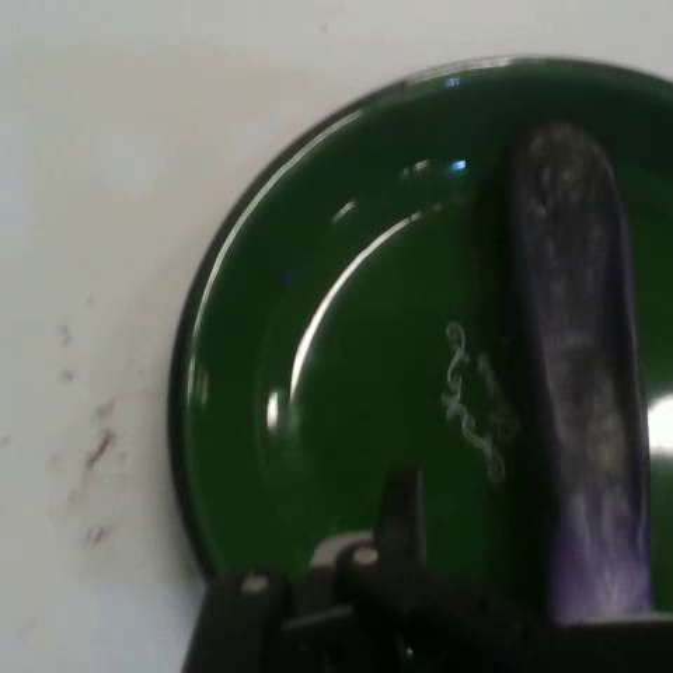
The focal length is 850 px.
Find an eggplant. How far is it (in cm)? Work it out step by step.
Location: (571, 253)
Edges: (529, 376), (640, 366)
Size in pixels = sqrt((640 - 529)^2 + (376 - 366)^2) = 111 px
Physical size: about 3.4 cm
Depth = focal length * physical size / size in pixels = 850 * 3.4 / 111 = 26.0 cm
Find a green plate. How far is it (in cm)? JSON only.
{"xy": [351, 290], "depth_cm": 28.2}
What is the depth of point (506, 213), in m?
0.283
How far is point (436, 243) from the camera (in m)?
0.291
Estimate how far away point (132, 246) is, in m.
0.290
